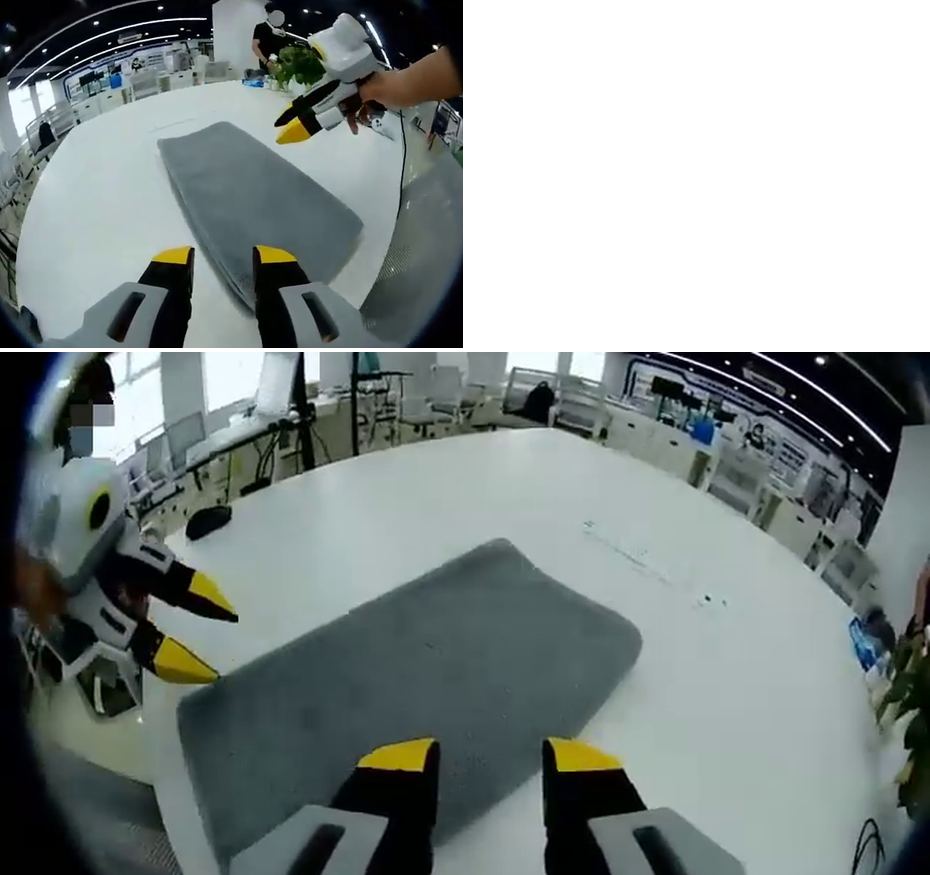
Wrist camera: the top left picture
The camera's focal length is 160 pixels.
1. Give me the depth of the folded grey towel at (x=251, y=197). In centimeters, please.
Approx. 23.2 centimeters
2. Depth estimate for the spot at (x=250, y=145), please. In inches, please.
Approx. 13.6 inches
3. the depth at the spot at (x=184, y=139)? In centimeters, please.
Approx. 37.2 centimeters
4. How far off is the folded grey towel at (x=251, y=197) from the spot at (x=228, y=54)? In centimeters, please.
Approx. 370.6 centimeters
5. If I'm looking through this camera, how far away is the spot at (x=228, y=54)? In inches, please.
Approx. 113.2 inches
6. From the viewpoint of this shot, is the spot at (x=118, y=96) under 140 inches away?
Yes
